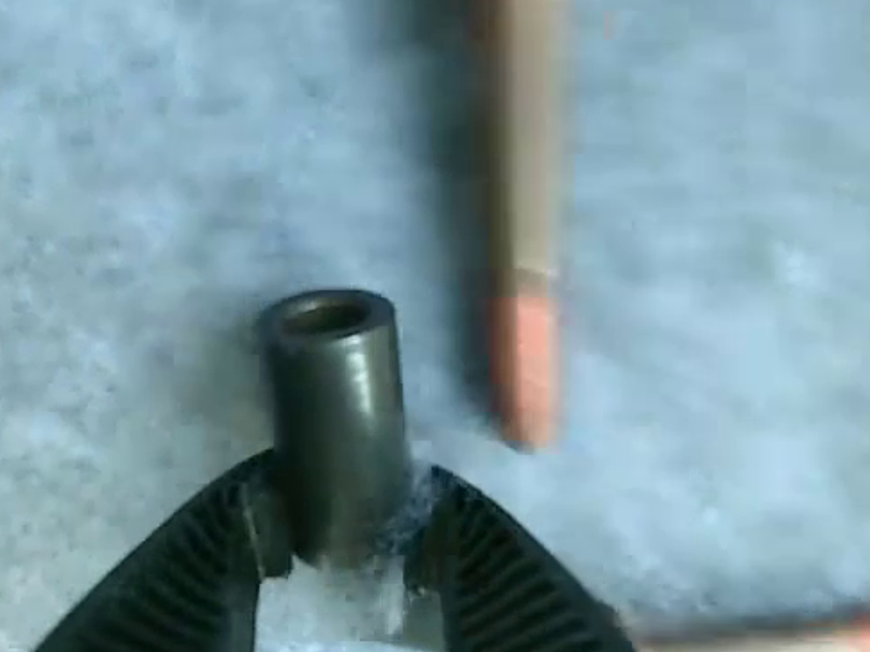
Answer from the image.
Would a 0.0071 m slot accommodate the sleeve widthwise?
no
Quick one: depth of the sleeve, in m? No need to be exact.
about 0.10 m
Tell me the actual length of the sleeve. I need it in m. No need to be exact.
about 0.04 m
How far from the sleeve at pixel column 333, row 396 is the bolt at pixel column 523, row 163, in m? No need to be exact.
about 0.04 m
